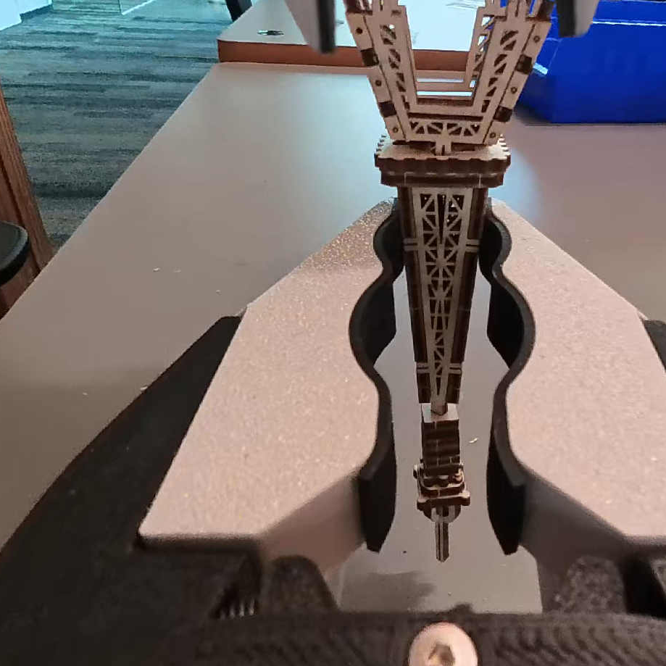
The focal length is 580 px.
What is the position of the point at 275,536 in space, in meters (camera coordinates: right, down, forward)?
(-0.005, 0.021, 0.069)

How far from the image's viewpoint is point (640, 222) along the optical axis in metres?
0.38

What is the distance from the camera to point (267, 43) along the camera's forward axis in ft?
2.44

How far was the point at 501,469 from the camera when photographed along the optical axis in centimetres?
7.2

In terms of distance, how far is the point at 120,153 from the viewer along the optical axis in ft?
8.31

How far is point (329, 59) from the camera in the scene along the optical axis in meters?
0.73

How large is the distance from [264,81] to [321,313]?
0.64m

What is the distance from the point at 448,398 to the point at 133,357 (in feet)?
0.58

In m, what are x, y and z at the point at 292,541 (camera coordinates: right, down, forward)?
(-0.004, 0.023, 0.071)

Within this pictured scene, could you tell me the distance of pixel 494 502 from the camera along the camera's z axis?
78 mm

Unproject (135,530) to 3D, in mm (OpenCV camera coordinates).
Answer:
(-20, 21, 72)

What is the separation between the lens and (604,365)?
0.08 m

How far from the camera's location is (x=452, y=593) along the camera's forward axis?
185 millimetres

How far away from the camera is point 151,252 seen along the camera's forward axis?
14.03 inches
